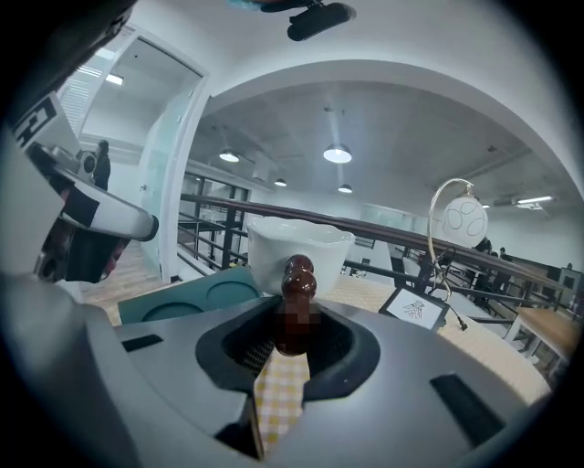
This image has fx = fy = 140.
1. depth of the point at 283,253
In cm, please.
10.5 centimeters
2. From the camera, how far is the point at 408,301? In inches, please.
10.6 inches
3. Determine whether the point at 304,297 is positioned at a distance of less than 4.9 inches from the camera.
Yes
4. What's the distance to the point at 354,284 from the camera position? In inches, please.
18.1 inches
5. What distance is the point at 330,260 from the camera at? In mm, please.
106 millimeters
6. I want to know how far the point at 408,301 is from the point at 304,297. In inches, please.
14.7 inches
